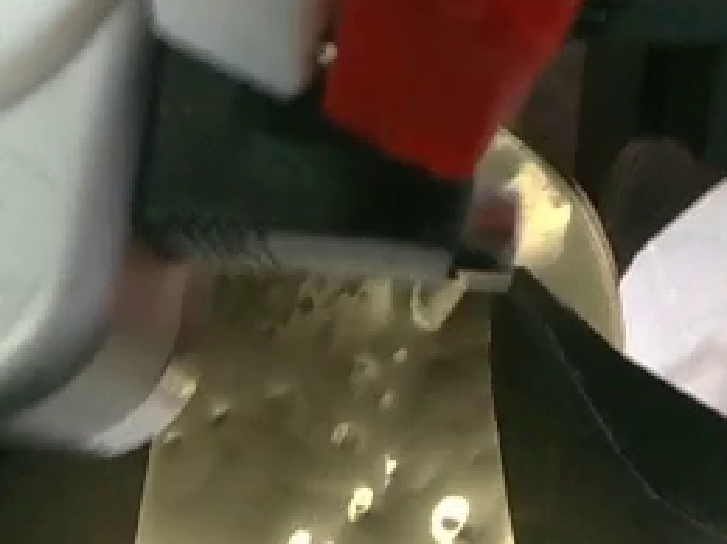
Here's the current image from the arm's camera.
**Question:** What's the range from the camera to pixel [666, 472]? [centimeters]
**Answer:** roughly 8.0 centimeters

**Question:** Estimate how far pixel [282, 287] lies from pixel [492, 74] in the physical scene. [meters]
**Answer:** roughly 0.108 meters

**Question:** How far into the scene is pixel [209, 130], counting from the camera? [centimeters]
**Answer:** roughly 5.3 centimeters

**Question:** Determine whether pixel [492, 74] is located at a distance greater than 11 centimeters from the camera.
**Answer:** no

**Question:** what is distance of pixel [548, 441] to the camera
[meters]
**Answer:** roughly 0.098 meters

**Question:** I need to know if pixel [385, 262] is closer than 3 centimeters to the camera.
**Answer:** no

